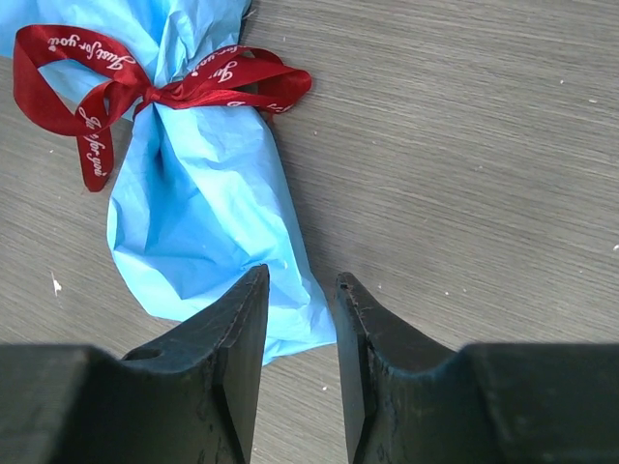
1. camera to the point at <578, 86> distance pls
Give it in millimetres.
259 mm.
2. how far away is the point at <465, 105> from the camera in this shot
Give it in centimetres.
28.0 cm.
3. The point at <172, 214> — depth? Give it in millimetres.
304 mm.
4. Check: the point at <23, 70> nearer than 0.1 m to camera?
No.
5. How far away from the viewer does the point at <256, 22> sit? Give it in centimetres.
32.8 cm.
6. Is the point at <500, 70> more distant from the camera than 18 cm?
Yes.
